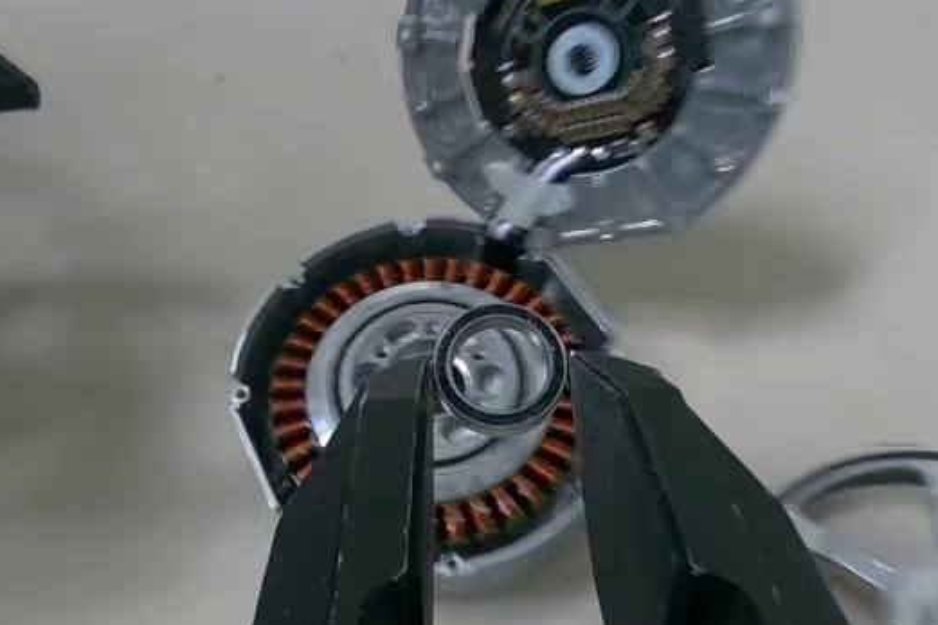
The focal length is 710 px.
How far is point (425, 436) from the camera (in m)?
0.079
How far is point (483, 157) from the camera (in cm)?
17.8
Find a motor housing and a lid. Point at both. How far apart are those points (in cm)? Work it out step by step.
Motor housing: at (328, 382), depth ≈ 17.2 cm
Lid: at (600, 53), depth ≈ 16.4 cm
Offset in the image plane ≈ 10.1 cm
Depth offset = 17.2 - 16.4 = 0.8 cm
Straight-line distance = √(offset in the image plane² + depth offset²) = √(10.1² + 0.8²) = 10.1 cm
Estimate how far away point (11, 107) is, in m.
0.174
